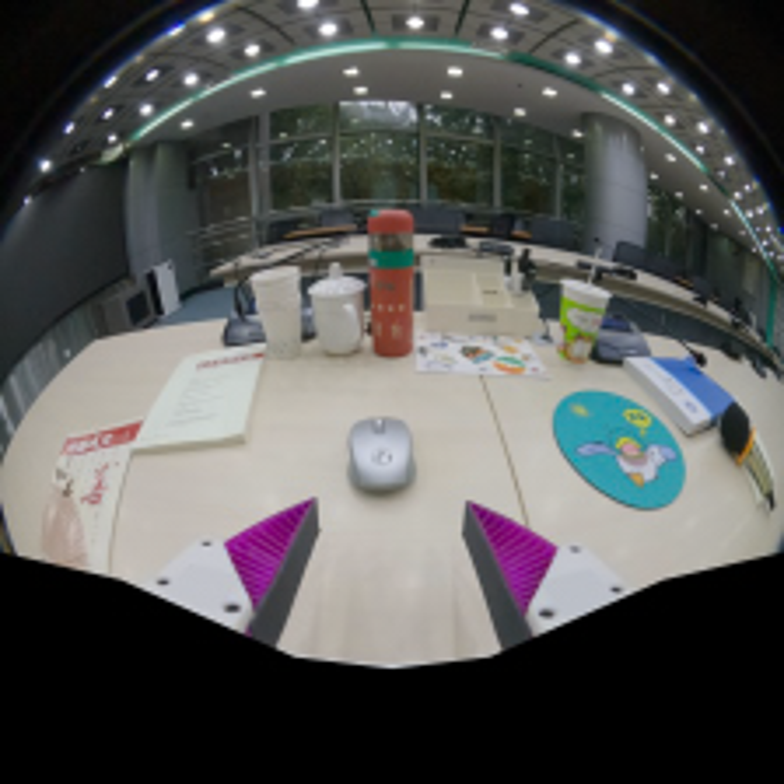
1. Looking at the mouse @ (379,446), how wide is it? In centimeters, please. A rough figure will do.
Just about 5 cm.
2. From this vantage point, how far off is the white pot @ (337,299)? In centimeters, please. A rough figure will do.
Approximately 42 cm.
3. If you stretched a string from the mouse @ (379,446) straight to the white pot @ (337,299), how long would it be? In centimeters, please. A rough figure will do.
roughly 24 cm
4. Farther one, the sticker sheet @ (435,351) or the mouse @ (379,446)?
The farther one is the sticker sheet.
